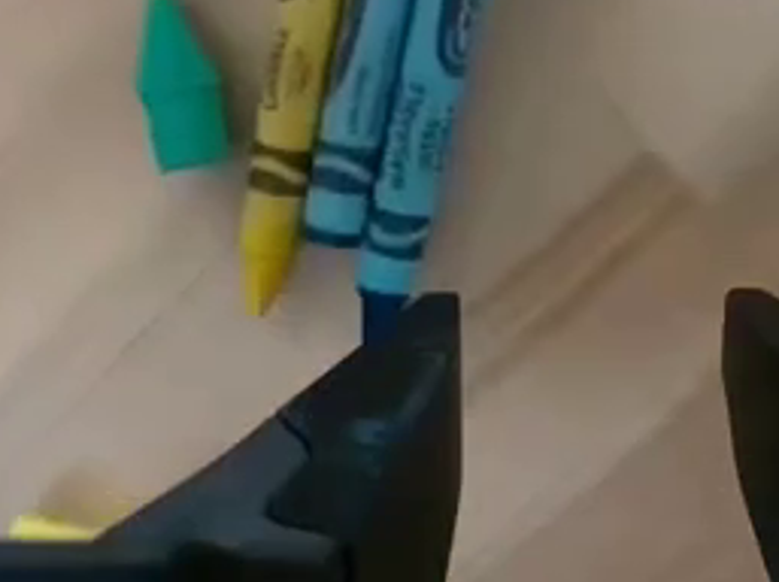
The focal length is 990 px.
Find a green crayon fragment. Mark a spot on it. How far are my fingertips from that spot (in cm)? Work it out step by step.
Where the fingertips would meet: pixel (603, 343), depth: about 11.0 cm
Green crayon fragment: pixel (177, 83), depth: about 13.3 cm
Forward = object depth - fingertip depth = 13.3 - 11.0 = 2.3 cm
Right of the fingertips: about -5.6 cm
Down from the fingertips: about -3.1 cm
Distance = sqrt(forward^2 + right^2 + down^2) = sqrt(2.3^2 + (-5.6)^2 + (-3.1)^2) = 6.8 cm
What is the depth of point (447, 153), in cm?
13.4
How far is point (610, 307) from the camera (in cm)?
14.2
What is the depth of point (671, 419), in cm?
14.4
